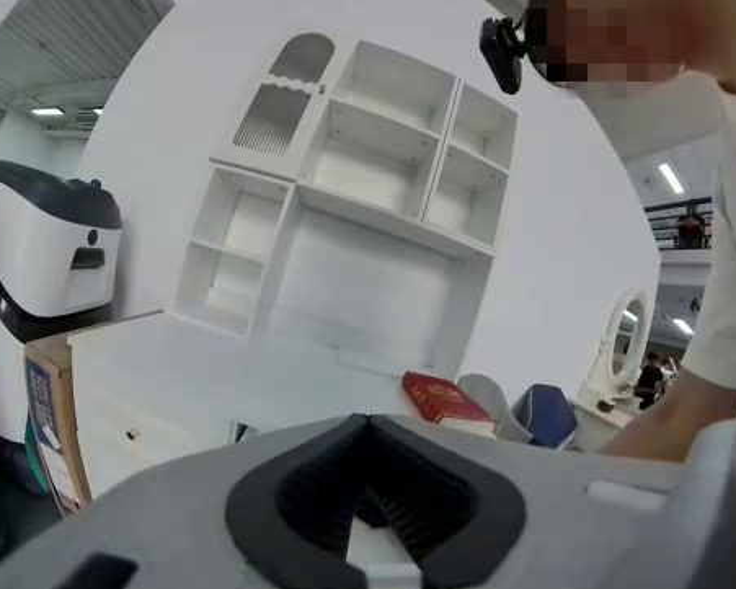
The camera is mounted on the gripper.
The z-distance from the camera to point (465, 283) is 93.7 cm.
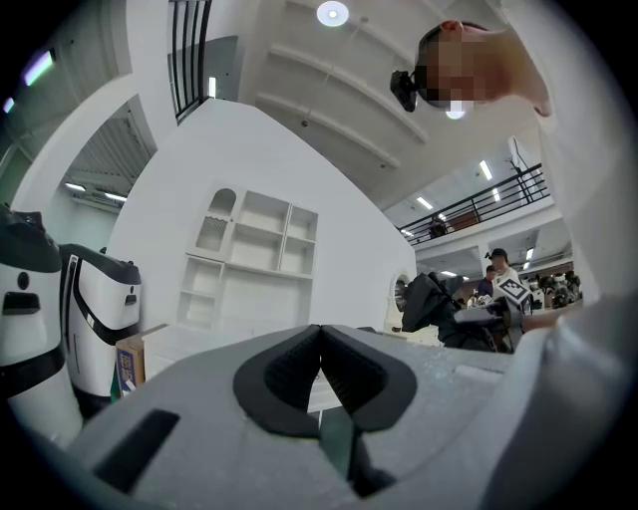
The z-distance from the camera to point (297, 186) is 171.8 cm.
